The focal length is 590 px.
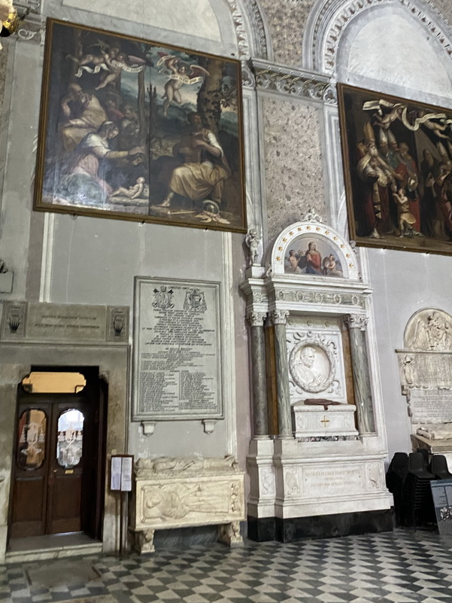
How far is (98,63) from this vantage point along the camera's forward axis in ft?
29.4

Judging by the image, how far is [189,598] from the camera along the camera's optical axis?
548 cm

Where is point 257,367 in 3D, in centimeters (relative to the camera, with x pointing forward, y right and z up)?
(876, 47, -97)

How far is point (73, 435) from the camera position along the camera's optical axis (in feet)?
31.1

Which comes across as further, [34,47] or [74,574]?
[34,47]

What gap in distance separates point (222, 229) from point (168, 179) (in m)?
1.13

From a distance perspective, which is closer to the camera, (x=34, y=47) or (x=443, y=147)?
(x=34, y=47)

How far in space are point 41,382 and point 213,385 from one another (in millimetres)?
3939

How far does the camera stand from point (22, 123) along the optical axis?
328 inches

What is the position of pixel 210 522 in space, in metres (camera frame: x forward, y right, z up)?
(7.71, -0.20, -2.82)

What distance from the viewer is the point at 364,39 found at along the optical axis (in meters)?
11.3

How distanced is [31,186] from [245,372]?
160 inches

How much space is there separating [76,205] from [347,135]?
5115 millimetres

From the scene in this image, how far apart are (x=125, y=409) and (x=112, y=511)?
1255 millimetres

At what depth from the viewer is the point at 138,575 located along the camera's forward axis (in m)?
6.36

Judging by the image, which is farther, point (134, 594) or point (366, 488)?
point (366, 488)

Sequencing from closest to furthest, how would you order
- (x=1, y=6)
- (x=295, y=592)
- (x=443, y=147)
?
(x=1, y=6)
(x=295, y=592)
(x=443, y=147)

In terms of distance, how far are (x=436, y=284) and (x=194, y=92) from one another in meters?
5.48

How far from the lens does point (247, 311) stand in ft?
29.5

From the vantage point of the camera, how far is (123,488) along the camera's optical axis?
728cm

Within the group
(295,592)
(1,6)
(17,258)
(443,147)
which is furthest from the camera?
(443,147)

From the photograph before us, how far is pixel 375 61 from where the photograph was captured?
11377 mm

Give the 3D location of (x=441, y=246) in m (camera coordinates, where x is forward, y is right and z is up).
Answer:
(10.83, 3.99, 1.02)
